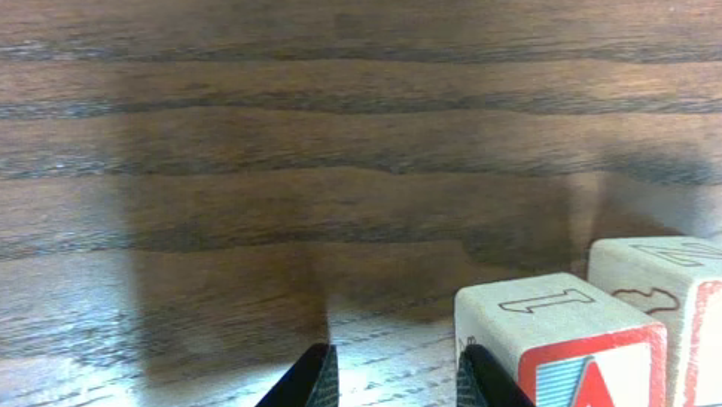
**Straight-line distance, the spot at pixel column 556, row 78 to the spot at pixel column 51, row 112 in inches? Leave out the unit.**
3.9

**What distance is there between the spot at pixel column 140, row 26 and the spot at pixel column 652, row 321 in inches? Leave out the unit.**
4.2

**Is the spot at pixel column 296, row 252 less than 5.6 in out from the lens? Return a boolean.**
true

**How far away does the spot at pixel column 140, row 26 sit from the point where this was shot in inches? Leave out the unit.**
3.5

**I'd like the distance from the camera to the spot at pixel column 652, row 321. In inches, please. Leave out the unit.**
3.3

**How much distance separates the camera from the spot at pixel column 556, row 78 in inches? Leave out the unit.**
4.1

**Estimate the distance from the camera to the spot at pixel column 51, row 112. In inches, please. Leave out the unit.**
3.5

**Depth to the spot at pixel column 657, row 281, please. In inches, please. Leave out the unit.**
3.5

